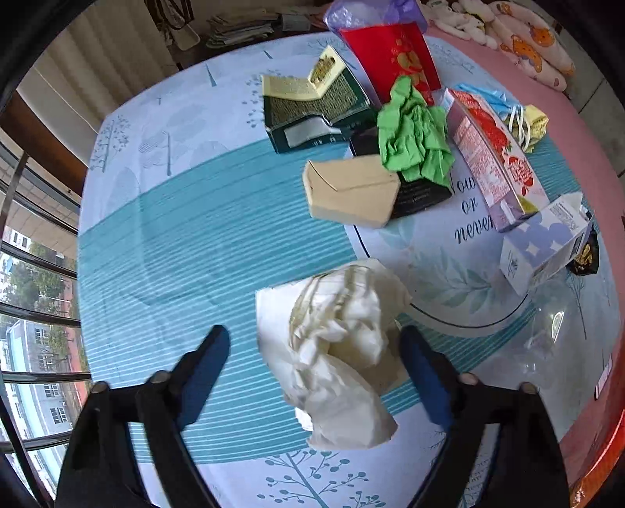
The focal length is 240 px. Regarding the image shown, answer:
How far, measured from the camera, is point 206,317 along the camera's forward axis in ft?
0.470

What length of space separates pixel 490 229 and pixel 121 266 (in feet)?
1.001

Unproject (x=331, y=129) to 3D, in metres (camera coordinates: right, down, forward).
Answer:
(0.015, -0.102, 0.162)

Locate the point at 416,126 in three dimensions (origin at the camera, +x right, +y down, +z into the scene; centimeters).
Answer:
(6.5, -8.5, 12.0)

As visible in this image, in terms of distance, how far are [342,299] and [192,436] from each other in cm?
14.9

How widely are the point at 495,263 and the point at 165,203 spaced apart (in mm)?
270

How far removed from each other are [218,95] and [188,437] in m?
0.321

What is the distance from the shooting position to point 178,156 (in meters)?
0.181

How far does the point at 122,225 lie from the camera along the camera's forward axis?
16.4cm

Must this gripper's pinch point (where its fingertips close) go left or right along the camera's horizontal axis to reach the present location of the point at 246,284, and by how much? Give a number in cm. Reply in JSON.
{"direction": "left", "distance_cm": 4.1}

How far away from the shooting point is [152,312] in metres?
0.144

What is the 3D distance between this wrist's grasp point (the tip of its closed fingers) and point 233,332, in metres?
0.050

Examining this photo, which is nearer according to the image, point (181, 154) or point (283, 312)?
point (283, 312)

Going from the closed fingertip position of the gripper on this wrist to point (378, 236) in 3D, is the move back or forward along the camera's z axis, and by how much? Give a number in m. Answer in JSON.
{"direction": "forward", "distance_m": 0.025}

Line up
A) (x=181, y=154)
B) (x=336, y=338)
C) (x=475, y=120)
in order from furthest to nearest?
(x=181, y=154)
(x=475, y=120)
(x=336, y=338)

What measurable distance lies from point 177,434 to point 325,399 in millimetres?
46

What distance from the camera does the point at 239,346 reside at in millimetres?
138

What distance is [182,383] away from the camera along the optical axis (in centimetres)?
6.3

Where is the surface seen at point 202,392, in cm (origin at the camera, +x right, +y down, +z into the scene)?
(-4.1, 4.8, 7.4)

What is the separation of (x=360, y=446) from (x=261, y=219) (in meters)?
0.143

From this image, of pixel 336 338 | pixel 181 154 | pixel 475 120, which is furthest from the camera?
pixel 181 154

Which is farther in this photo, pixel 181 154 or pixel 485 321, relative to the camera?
pixel 181 154

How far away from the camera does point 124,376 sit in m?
0.131

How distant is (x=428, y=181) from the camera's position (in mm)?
153

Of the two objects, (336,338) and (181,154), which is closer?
(336,338)

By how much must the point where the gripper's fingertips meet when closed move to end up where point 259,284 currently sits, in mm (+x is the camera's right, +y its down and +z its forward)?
(-32, -22, 18)

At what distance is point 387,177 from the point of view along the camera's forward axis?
13.7 centimetres
